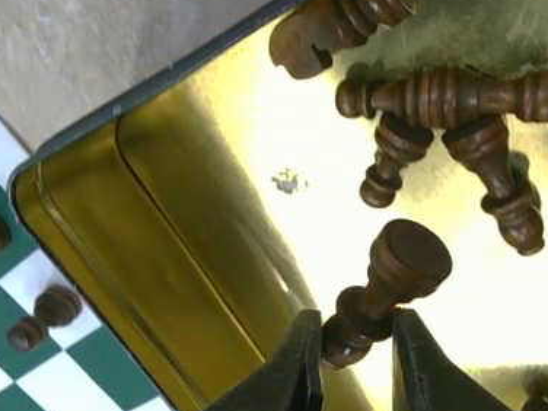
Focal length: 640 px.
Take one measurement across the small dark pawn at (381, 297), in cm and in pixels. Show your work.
Actual size ≈ 3.8 cm
Edges: (331, 365), (430, 232)
Size in the image = √((430 − 331)² + (365 − 232)²) = 166 px
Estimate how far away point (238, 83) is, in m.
0.184
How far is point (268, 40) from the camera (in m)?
0.163
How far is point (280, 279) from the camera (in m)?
0.214
